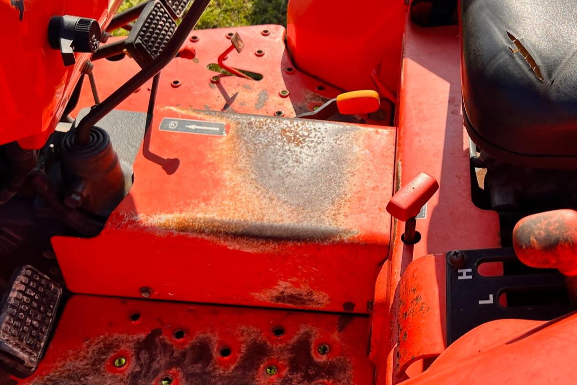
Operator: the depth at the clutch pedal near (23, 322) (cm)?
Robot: 112.5
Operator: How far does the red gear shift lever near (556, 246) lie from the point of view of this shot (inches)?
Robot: 32.5
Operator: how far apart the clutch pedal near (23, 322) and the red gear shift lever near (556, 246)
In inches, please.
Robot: 22.7
